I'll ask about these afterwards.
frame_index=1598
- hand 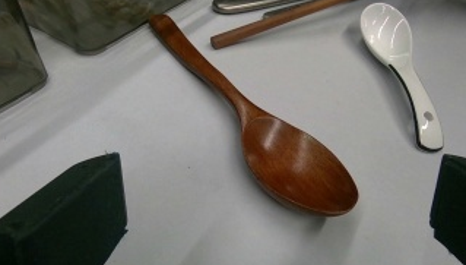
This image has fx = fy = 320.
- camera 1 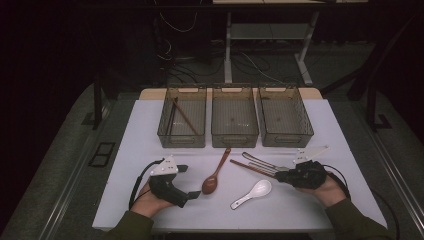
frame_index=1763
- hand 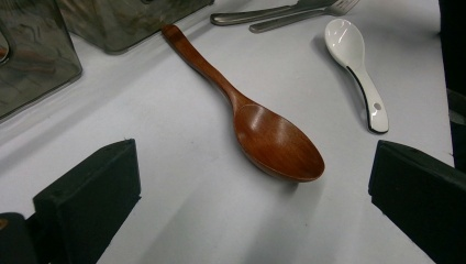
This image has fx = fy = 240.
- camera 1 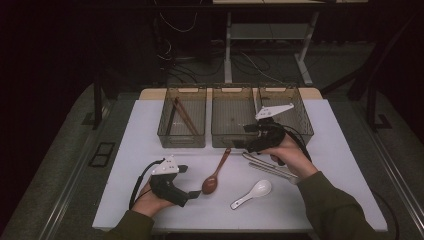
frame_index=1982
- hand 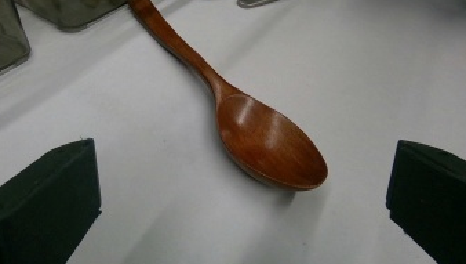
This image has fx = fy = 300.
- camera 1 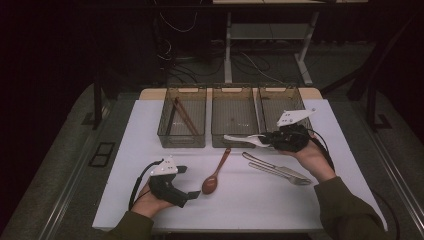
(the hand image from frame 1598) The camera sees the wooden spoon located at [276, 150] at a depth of 152 mm.
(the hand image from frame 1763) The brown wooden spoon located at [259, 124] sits 152 mm from the camera.
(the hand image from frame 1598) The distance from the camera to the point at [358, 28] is 267 mm.
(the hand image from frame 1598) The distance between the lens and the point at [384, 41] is 236 mm.
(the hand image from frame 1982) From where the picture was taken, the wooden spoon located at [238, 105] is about 160 mm away.
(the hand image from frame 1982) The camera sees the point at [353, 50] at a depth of 243 mm.
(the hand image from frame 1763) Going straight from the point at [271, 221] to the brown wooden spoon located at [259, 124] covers 59 mm.
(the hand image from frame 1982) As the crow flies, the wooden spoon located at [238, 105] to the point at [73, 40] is 116 mm.
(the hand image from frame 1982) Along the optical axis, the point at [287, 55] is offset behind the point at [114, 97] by 57 mm.
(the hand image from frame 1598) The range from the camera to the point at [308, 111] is 192 mm.
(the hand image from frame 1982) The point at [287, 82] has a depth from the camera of 201 mm.
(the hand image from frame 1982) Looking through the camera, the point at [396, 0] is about 322 mm away.
